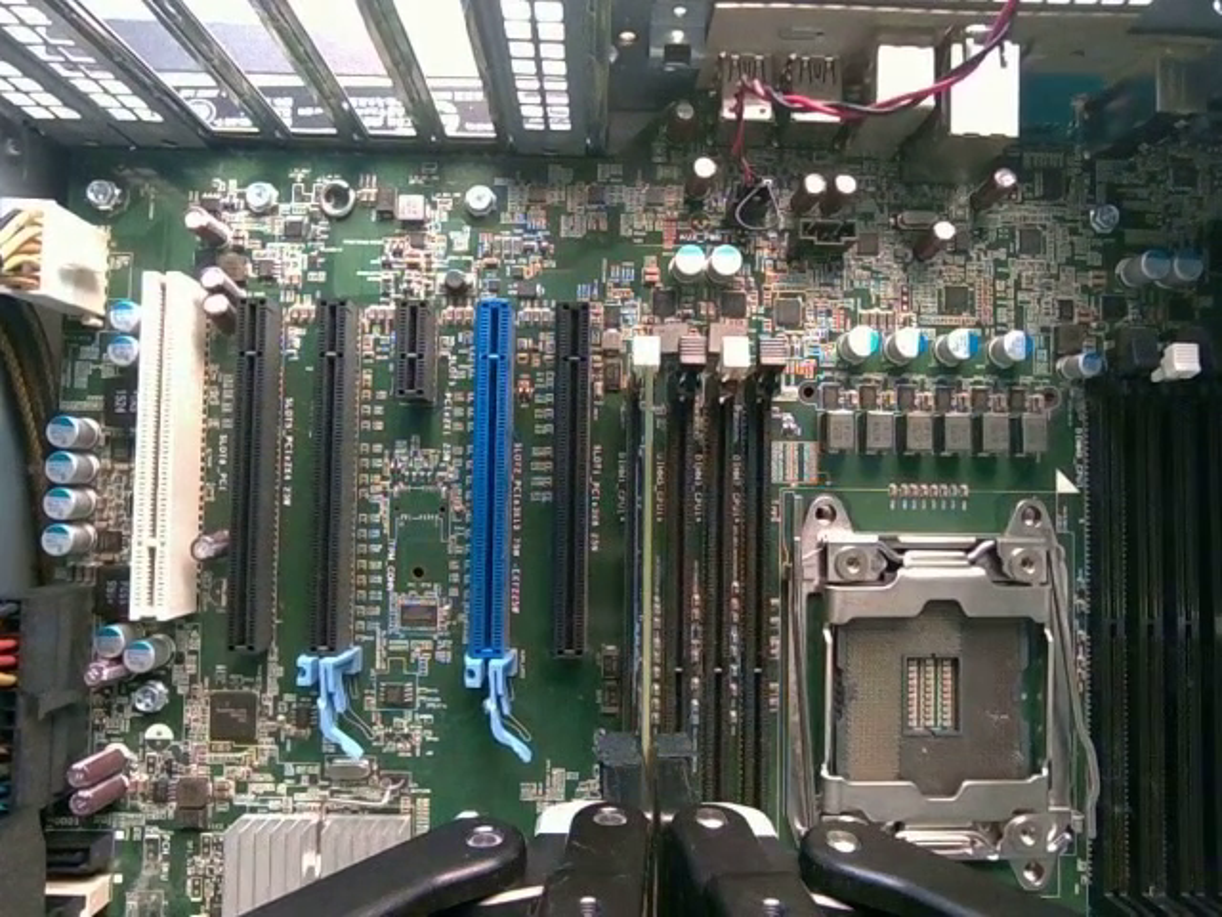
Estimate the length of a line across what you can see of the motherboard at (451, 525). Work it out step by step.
Real size ≈ 27.0 cm
Edges: (48, 528), (1085, 521)
Apparent size = √((1085 - 48)² + (528 - 521)²) = 1037 px
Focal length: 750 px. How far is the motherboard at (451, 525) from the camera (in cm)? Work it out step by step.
Distance from the camera = focal length × real size / apparent size = 750 × 27.0 / 1037 = 19.5 cm
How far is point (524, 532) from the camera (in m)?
0.198
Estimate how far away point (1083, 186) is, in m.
0.206
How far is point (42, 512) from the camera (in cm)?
19.2
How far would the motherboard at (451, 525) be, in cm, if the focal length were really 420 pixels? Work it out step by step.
Distance from the camera = focal length × real size / apparent size = 420 × 27.0 / 1037 = 10.9 cm
